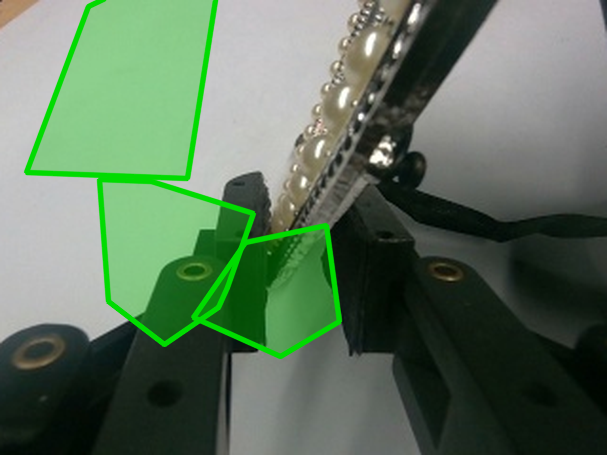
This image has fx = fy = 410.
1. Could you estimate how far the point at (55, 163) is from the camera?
19.3 centimetres.
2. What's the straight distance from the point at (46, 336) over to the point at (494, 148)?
16.7 centimetres.
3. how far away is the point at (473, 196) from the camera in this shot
15.8 centimetres.
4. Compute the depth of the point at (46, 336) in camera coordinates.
5.9 centimetres.
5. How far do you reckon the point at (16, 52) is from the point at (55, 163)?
14.1 centimetres.
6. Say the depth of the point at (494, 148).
17.0 centimetres.
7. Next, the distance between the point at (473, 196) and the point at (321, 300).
7.0 centimetres.
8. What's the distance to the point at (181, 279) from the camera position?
7.1 centimetres.
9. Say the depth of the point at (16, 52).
26.8 centimetres.
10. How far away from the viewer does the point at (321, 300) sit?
13.8 centimetres.
